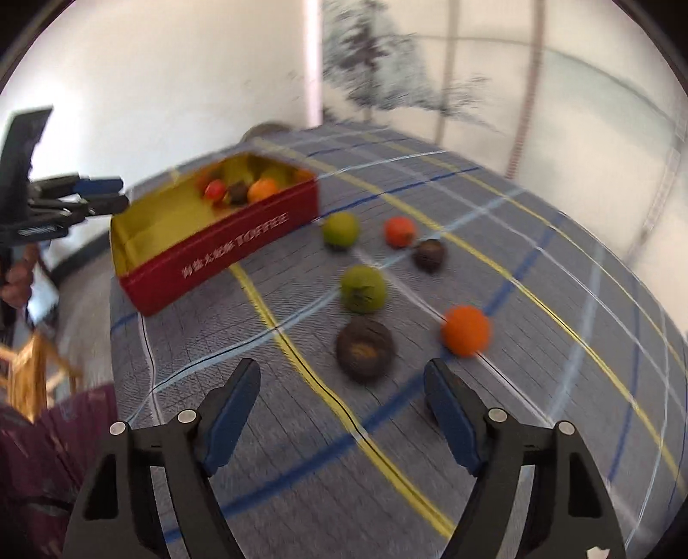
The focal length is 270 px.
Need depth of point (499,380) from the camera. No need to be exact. approximately 17 cm
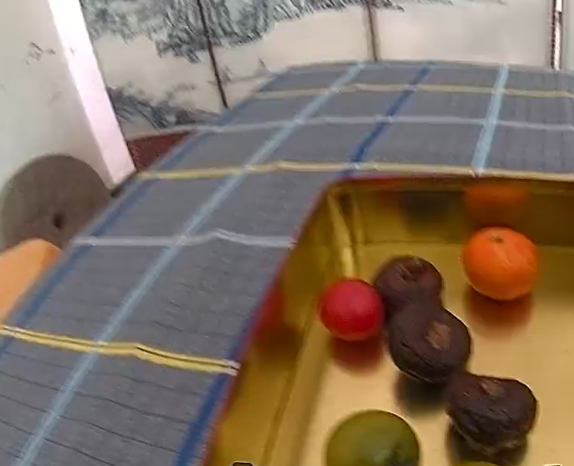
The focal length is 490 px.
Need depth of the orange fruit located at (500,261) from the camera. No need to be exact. approximately 23 cm
